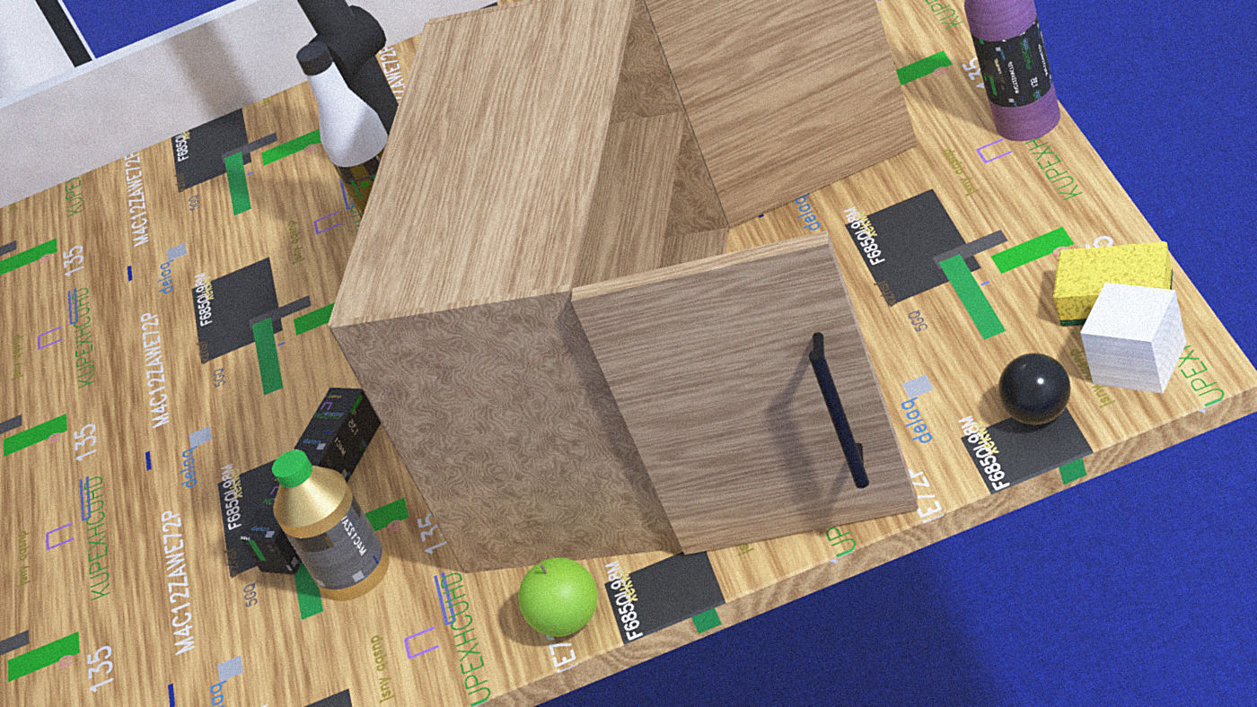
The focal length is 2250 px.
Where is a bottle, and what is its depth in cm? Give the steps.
Pixel: (328, 528)
Edge pixels: (291, 543), (358, 503)
Span in the image = sqrt((358 - 291)**2 + (543 - 503)**2) = 78 px
Physical span ~ 6.4 cm
Depth = focal length * physical span / span in the image = 2250 * 6.4 / 78 = 184.6 cm
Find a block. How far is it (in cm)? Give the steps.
Pixel: (1133, 337)
Edge pixels: (1126, 387), (1140, 287)
Span in the image = sqrt((1140 - 1126)**2 + (387 - 287)**2) = 101 px
Physical span ~ 8.0 cm
Depth = focal length * physical span / span in the image = 2250 * 8.0 / 101 = 178.2 cm
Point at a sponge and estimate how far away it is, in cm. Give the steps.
Pixel: (1102, 268)
Edge pixels: (1054, 289), (1171, 279)
Span in the image = sqrt((1171 - 1054)**2 + (289 - 279)**2) = 117 px
Physical span ~ 9.4 cm
Depth = focal length * physical span / span in the image = 2250 * 9.4 / 117 = 180.8 cm
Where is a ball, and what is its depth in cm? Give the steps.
Pixel: (1034, 388)
Edge pixels: (1008, 363), (1059, 414)
Span in the image = sqrt((1059 - 1008)**2 + (414 - 363)**2) = 72 px
Physical span ~ 5.6 cm
Depth = focal length * physical span / span in the image = 2250 * 5.6 / 72 = 175.0 cm
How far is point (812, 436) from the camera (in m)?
1.710
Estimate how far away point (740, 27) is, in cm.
196.2
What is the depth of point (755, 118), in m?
2.023
